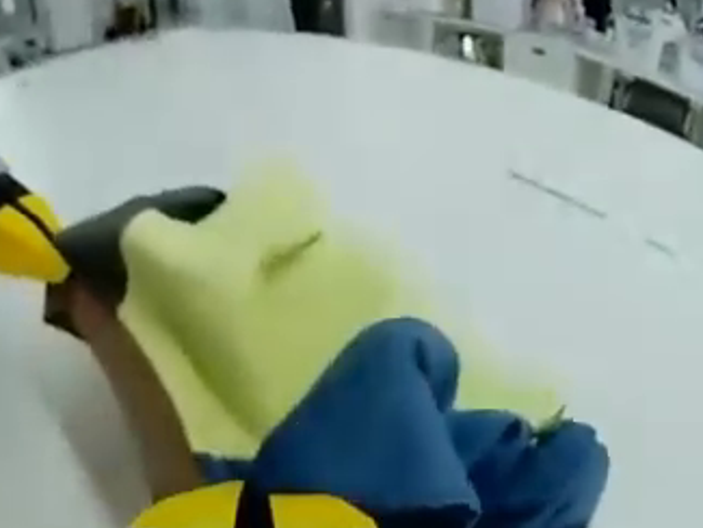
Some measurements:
**Depth difference? the surface at (444, 135) vs. the surface at (463, 284). I need it in m.**
0.265

**Please tell me the depth of the surface at (353, 9) as seen from the camera. I need it in m.**
2.602

**Quick one: the surface at (174, 3) or the surface at (565, 304), which is farther out from the camera?**
surface at (174, 3)

**For this image, is the surface at (515, 100) less than 0.48 meters away from the camera?**
no

**Say how far the surface at (174, 3) is from the surface at (515, 100). I need it in m.**
6.719

